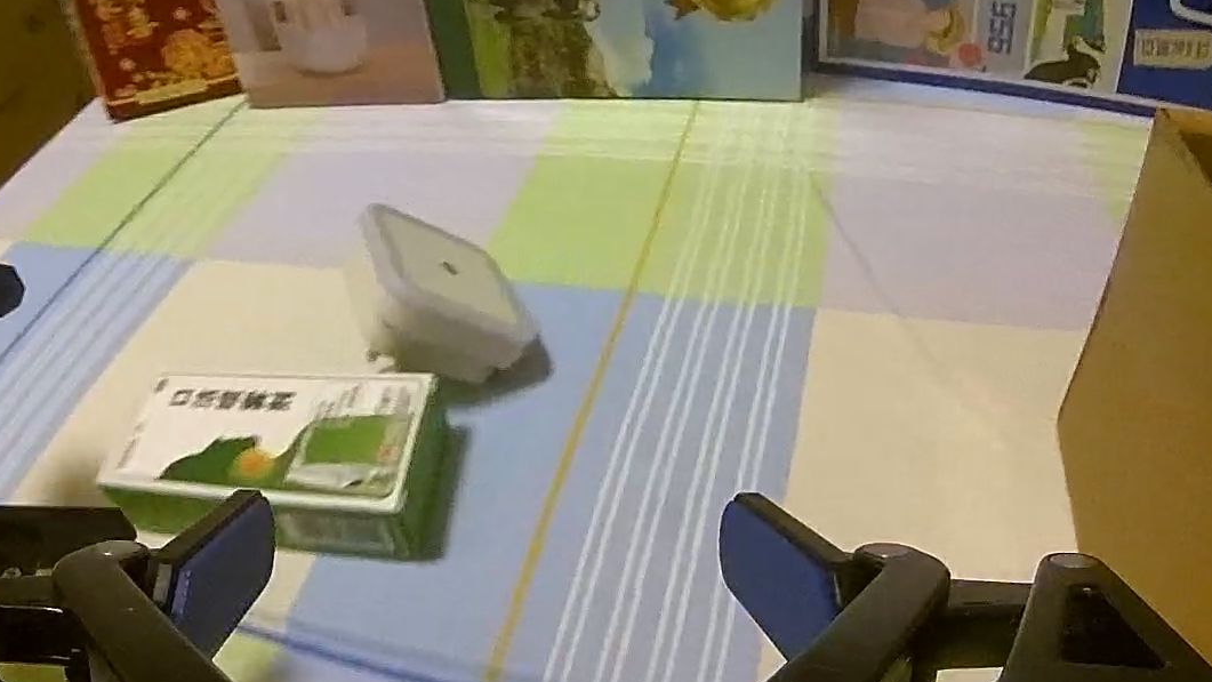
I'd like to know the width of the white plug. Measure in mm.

70 millimetres

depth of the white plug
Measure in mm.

285 millimetres

